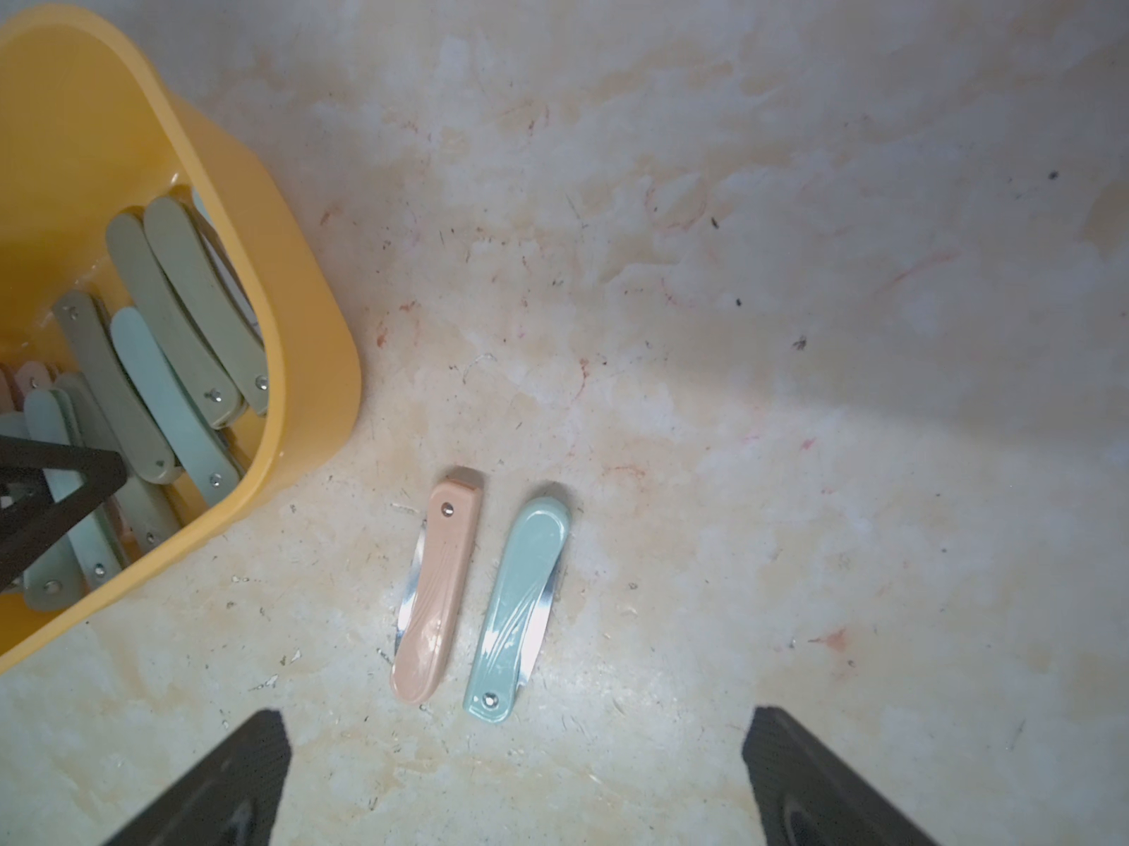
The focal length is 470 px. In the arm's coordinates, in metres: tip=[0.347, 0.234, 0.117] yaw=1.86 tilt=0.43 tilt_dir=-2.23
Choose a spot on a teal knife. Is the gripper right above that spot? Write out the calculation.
Teal knife: at (528, 574)
Spot straight below the gripper: (590, 549)
Error right in the image ≈ -0.025 m
Error up in the image ≈ -0.009 m
Image right, in the arm's axes = (cos(yaw), sin(yaw)) = (cos(1.86), sin(1.86)) = (-0.285, 0.958)
Image up, in the arm's axes = (-sin(yaw), cos(yaw)) = (-0.958, -0.285)
Move = error right * image right + error up * image up = -0.025 * (-0.285, 0.958) + (-0.009) * (-0.958, -0.285) = (0.016, -0.021) m
Goal = tip + move = (0.347, 0.234) + (0.016, -0.021) = (0.363, 0.213) m
Length of the move = sqrt(0.016^2 + (-0.021)^2) = 0.026 m
Lined up (within 0.02 m)? 0.026 >= 0.02, so no
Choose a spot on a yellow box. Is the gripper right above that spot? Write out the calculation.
Yellow box: at (58, 136)
Spot straight below the gripper: (590, 549)
Error right in the image ≈ -0.193 m
Error up in the image ≈ 0.147 m
Image right, in the arm's axes = (cos(yaw), sin(yaw)) = (cos(1.86), sin(1.86)) = (-0.285, 0.958)
Image up, in the arm's axes = (-sin(yaw), cos(yaw)) = (-0.958, -0.285)
Move = error right * image right + error up * image up = -0.193 * (-0.285, 0.958) + 0.147 * (-0.958, -0.285) = (-0.086, -0.227) m
Goal = tip + move = (0.347, 0.234) + (-0.086, -0.227) = (0.261, 0.007) m
Length of the move = sqrt((-0.086)^2 + (-0.227)^2) = 0.243 m
Lined up (within 0.02 m)? 0.243 >= 0.02, so no
